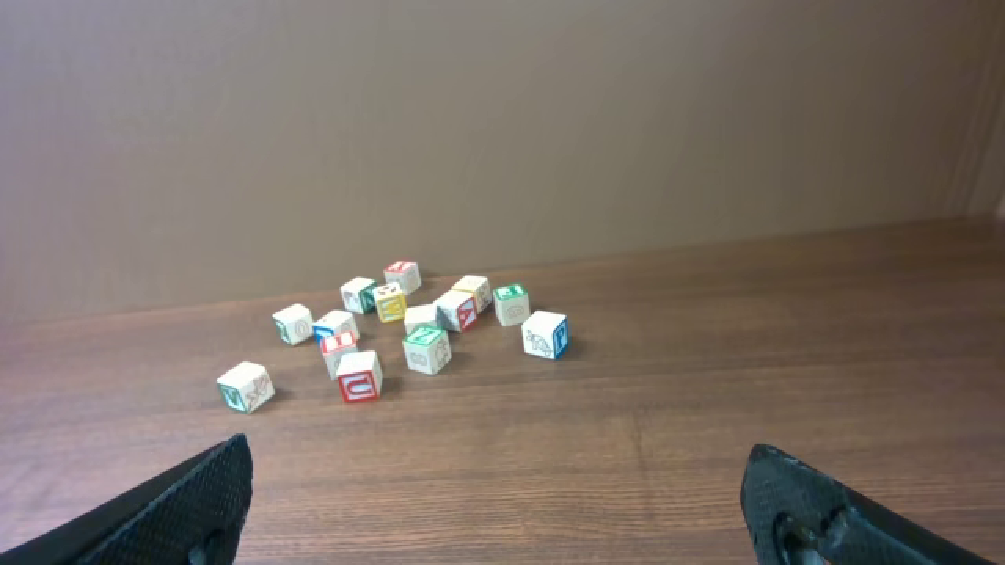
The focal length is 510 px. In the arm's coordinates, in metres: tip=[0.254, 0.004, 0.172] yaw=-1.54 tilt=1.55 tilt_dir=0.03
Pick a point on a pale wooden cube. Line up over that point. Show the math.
Pale wooden cube: at (245, 383)
Where the gripper would land: below the image
Error right in the image ≈ -0.239 m
Error up in the image ≈ 0.282 m
Image right, in the arm's axes = (cos(yaw), sin(yaw)) = (cos(-1.54), sin(-1.54)) = (0.031, -1.000)
Image up, in the arm's axes = (-sin(yaw), cos(yaw)) = (1.000, 0.031)
Move = error right * image right + error up * image up = -0.239 * (0.031, -1.000) + 0.282 * (1.000, 0.031) = (0.275, 0.248) m
Goal = tip + move = (0.254, 0.004) + (0.275, 0.248) = (0.529, 0.252) m
Length of the move = sqrt(0.275^2 + 0.248^2) = 0.370 m
Already lined up (within 0.02 m)? 0.370 >= 0.02, so no
